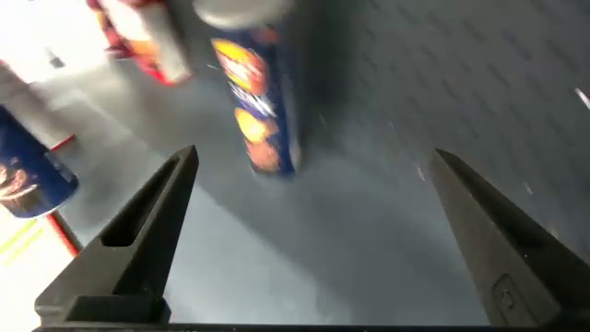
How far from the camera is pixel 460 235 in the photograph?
0.329 feet

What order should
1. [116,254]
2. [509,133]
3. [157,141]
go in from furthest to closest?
[157,141] > [509,133] > [116,254]

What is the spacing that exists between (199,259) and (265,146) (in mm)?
149

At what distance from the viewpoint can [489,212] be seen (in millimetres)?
86

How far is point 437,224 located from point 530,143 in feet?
0.430

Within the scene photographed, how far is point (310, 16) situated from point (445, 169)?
26.1 cm

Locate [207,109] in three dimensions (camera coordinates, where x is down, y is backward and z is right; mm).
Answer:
(-92, -496, -141)

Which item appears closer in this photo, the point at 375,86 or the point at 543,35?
the point at 543,35

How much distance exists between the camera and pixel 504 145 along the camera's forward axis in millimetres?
267

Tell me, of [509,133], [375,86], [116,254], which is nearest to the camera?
[116,254]

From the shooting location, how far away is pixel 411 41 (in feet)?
0.868

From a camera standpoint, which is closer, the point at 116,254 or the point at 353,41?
the point at 116,254

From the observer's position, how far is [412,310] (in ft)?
0.957

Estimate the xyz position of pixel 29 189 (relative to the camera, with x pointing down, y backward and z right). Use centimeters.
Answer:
(2.3, -27.5, -24.4)

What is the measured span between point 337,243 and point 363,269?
0.040m

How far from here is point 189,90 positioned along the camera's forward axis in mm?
528

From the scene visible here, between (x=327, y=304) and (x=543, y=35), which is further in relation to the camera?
(x=327, y=304)

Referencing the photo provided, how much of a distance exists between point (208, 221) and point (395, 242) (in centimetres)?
22.0

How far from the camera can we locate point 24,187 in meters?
0.274

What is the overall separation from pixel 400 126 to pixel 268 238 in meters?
0.195

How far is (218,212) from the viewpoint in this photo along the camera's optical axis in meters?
0.374

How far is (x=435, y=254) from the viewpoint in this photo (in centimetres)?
32.4

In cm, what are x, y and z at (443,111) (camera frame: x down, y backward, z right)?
(-5.1, -28.6, 14.3)
